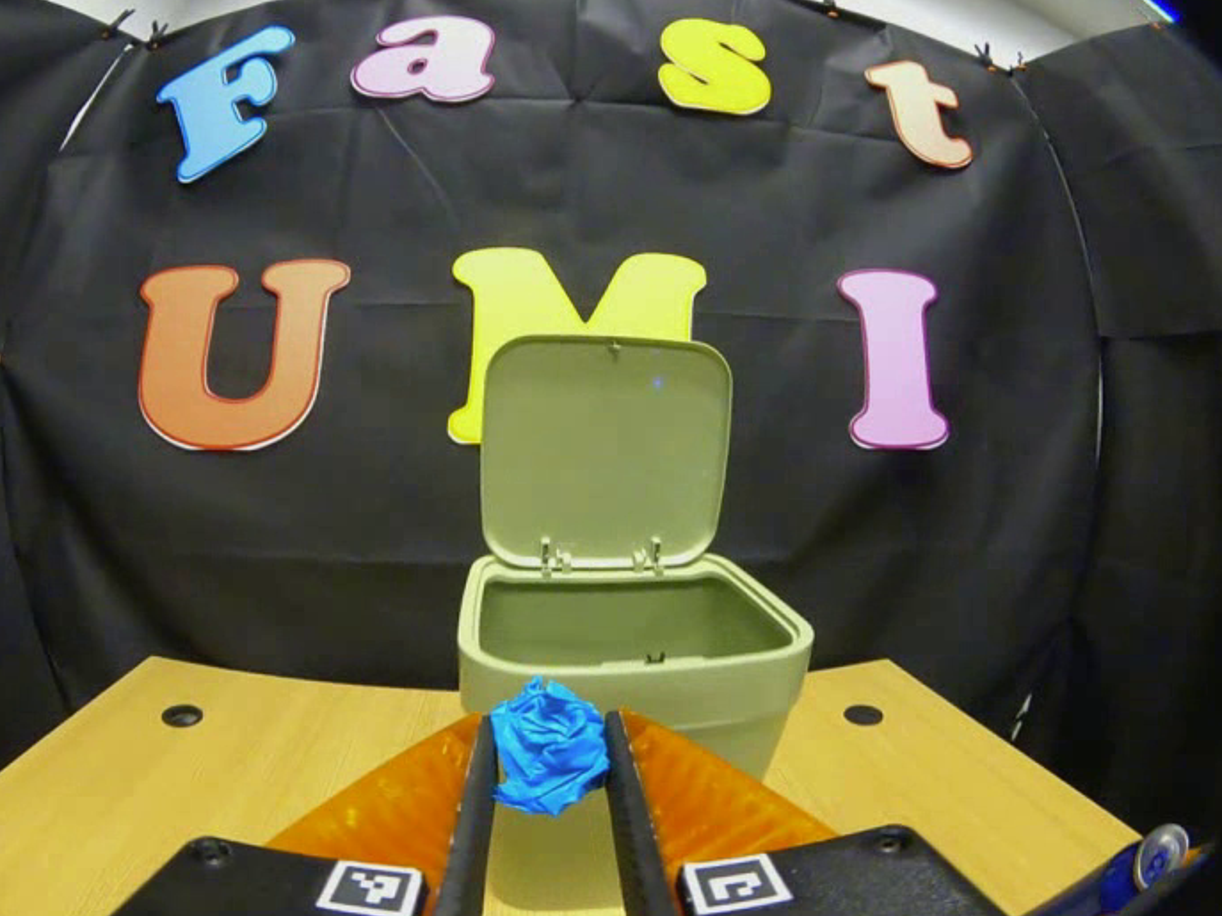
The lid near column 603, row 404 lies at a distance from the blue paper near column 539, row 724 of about 12.7in.
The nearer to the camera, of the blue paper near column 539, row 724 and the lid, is the blue paper.
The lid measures 7.5in across.
